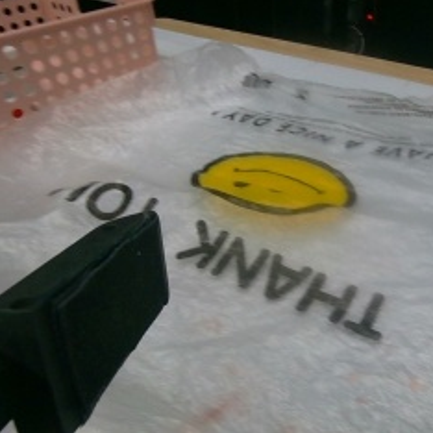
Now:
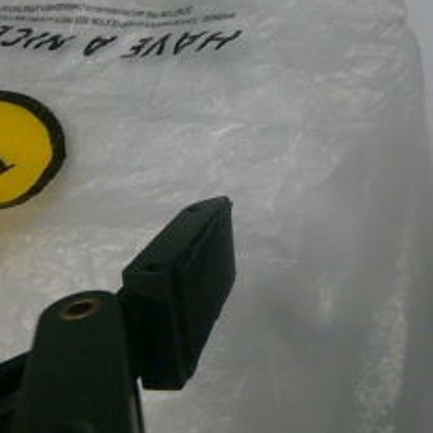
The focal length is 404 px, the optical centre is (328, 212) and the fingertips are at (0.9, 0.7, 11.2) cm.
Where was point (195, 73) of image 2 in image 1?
[424, 168]
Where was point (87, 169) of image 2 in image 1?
[372, 200]
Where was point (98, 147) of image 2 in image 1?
[375, 191]
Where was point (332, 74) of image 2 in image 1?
out of view
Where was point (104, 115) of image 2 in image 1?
[372, 177]
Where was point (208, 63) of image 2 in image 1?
[431, 165]
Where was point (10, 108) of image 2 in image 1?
[307, 164]
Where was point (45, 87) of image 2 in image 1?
[327, 158]
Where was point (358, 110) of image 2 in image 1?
out of view
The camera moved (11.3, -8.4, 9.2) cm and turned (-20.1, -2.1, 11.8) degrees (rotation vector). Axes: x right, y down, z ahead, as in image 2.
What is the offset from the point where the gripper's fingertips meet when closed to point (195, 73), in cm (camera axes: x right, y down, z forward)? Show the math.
Same point in image 1: (424, 168)
Lens distortion: small
Corrected for the turn = (424, 168) rotated by (20.1, 2.1, -11.8) degrees = (424, -12)
Disparity in x = 424 - 195 = 229 px
Pixels from centre = 424 - 328 = 96 px
Depth = (focal length * move right - pixels from centre * move ahead) / disparity = (404 * 11.3 - 96 * 9.2) / 229 = (4565.2 - 883.2) / 229 = 3682 / 229 = 16.1 cm
Right of the camera = (x - centre x) * depth / focal length = (195 - 328) * 16.1 / 404 = -5.3 cm
Down from the camera = (y - centre y) * depth / focal length = (73 - 212) * 16.1 / 404 = -5.5 cm
Offset = (right, down, depth) - fingertips = (-5.3, -5.5, 16.1) - (0.9, 0.7, 11.2) = (-6.2, -6.2, 4.9) cm
If I closed now, would that point be between the fingertips? no
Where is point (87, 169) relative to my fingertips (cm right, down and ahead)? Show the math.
Same point in image 1: (372, 200)
Lens distortion: small
Corrected for the turn = (372, 200) rotated by (20.1, 2.1, -11.8) degrees = (372, 39)
Disparity in x = 372 - 87 = 285 px
Pixels from centre = 372 - 328 = 44 px
Depth = (focal length * move right - pixels from centre * move ahead) / disparity = (404 * 11.3 - 44 * 9.2) / 285 = (4565.2 - 404.8) / 285 = 4160.4 / 285 = 14.6 cm
Right of the camera = (x - centre x) * depth / focal length = (87 - 328) * 14.6 / 404 = -8.7 cm
Down from the camera = (y - centre y) * depth / focal length = (169 - 212) * 14.6 / 404 = -1.6 cm
Offset = (right, down, depth) - fingertips = (-8.7, -1.6, 14.6) - (0.9, 0.7, 11.2) = (-9.6, -2.3, 3.4) cm
If I closed now, would that point be between the fingertips? no
